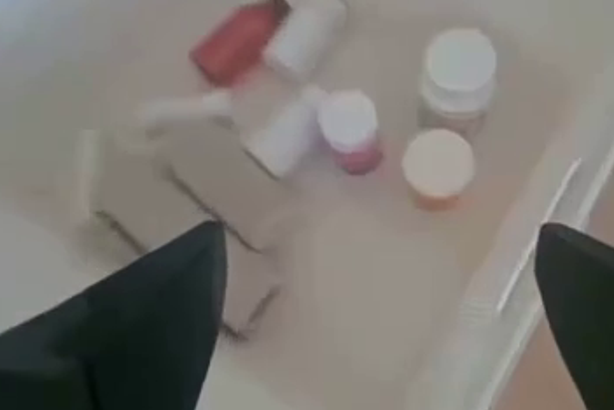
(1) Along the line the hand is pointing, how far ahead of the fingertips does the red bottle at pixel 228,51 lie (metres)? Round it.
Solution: Roughly 0.37 m ahead of the tips.
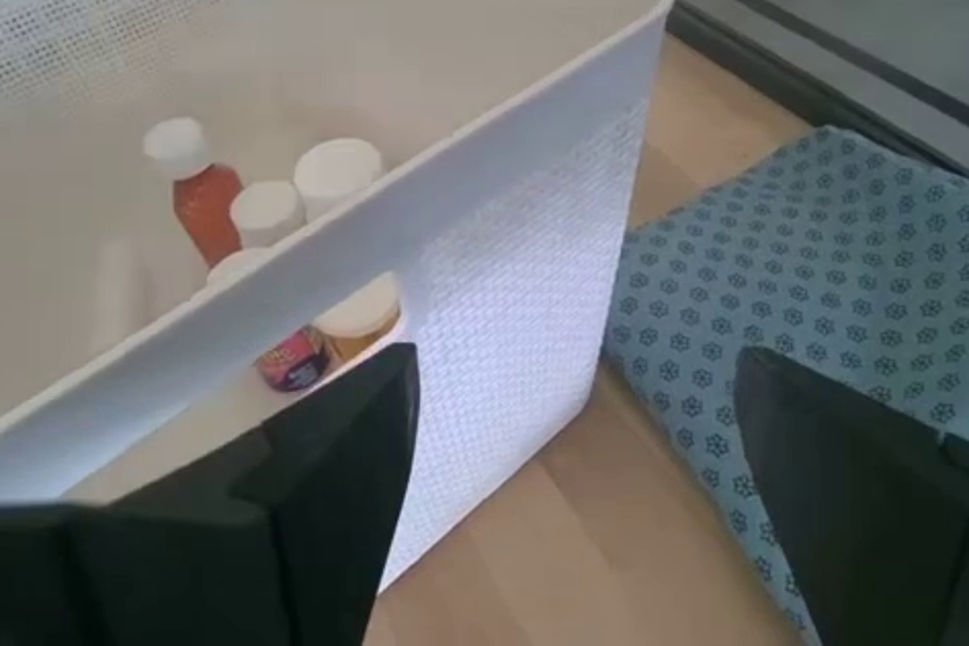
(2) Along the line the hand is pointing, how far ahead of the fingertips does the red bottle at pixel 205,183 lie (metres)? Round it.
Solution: Roughly 0.25 m ahead of the tips.
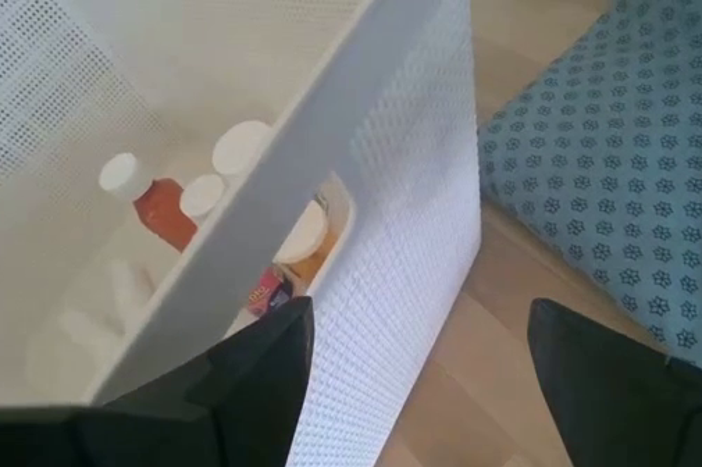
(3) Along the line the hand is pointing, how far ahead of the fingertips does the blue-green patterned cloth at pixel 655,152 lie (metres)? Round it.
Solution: Roughly 0.18 m ahead of the tips.
